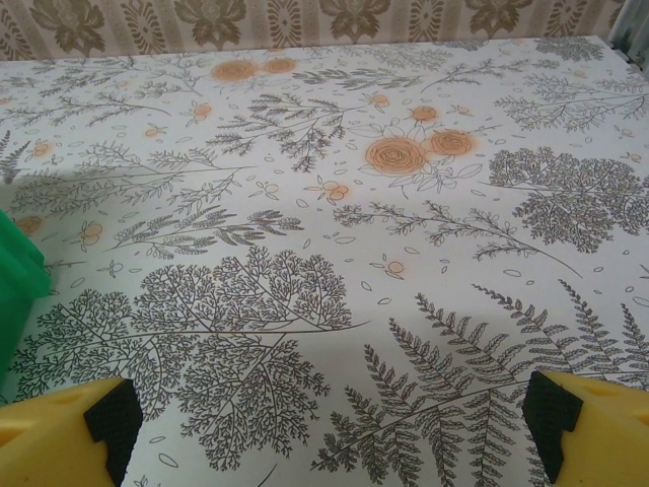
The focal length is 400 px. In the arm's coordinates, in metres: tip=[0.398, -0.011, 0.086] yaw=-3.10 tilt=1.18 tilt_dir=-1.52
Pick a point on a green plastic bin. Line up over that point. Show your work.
Green plastic bin: pixel (23, 276)
Spot straight below the gripper: (339, 468)
Error right in the picture ≈ -0.143 m
Error up in the picture ≈ 0.076 m
Picture right, in the arm's axes = (cos(yaw), sin(yaw)) = (cos(-3.10), sin(-3.10)) = (-0.999, -0.042)
Picture up, in the arm's axes = (-sin(yaw), cos(yaw)) = (0.042, -0.999)
Move = error right · picture right + error up · picture up = -0.143 · (-0.999, -0.042) + 0.076 · (0.042, -0.999) = (0.146, -0.070) m
New position = tip + move = (0.398, -0.011) + (0.146, -0.070) = (0.544, -0.081) m
Length of the move = √(0.146² + (-0.070)²) = 0.162 m
Lined up to begin with (within 0.02 m)? 0.162 ≥ 0.02, so no
